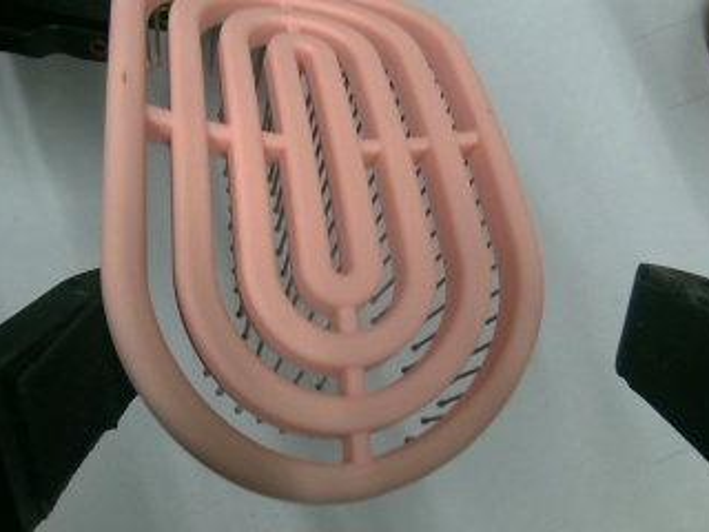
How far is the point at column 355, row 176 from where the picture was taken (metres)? 0.086 m
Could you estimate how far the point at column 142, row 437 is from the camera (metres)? 0.161 m
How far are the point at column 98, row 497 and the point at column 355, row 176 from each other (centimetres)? 14.6 cm
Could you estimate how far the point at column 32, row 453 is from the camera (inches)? 2.3 in
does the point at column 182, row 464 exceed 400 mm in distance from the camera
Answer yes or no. No
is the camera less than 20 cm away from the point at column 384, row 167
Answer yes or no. Yes
